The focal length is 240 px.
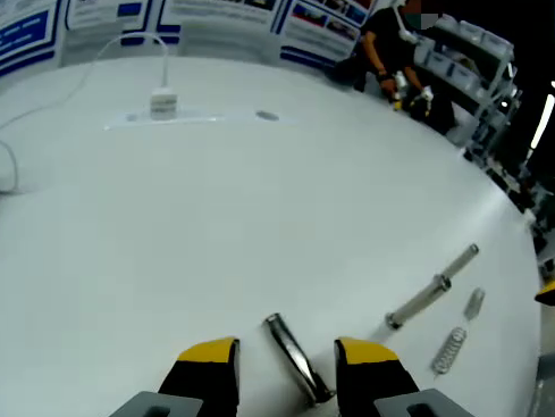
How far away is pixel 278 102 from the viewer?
45.9 centimetres

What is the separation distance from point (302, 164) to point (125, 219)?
0.670ft

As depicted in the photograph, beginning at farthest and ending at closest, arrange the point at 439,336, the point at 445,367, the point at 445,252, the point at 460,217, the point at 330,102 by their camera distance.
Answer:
the point at 330,102 → the point at 460,217 → the point at 445,252 → the point at 439,336 → the point at 445,367

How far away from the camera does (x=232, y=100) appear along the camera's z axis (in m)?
0.398

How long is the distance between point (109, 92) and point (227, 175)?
32.8 cm

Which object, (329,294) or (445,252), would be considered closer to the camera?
(329,294)

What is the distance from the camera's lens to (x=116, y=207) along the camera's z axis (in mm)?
157

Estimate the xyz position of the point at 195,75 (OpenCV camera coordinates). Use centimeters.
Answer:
(-19.4, -31.9, 48.9)

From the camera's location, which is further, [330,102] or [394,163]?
[330,102]

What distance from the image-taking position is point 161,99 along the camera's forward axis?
25.0cm

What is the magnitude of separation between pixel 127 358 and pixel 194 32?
932 millimetres

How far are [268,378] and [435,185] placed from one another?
1.561 feet

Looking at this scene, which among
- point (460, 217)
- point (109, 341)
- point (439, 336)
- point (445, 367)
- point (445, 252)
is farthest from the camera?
point (460, 217)

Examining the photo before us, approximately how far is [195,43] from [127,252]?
2.815 feet

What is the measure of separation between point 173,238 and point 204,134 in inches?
6.38

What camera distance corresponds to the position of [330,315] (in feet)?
0.477

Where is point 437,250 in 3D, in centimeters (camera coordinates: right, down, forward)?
(19.6, 4.8, 24.5)

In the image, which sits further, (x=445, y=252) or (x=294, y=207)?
(x=445, y=252)

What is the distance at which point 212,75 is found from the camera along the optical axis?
0.520 metres

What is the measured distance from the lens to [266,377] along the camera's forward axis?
0.105 metres

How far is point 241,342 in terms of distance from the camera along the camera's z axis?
0.383 ft

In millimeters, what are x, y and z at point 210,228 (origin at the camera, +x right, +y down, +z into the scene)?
(-49, 15, 172)

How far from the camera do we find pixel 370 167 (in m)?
0.351
